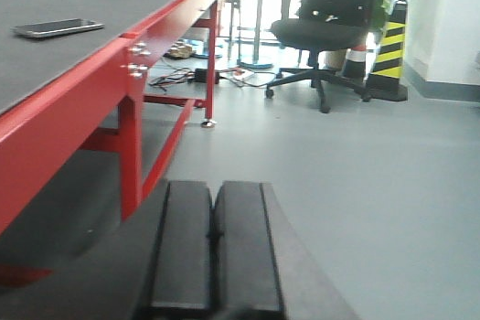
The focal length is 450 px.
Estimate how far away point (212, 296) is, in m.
0.080
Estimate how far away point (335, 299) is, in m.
0.079
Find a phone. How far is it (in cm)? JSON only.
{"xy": [58, 27], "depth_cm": 87.6}
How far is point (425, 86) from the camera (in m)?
2.871
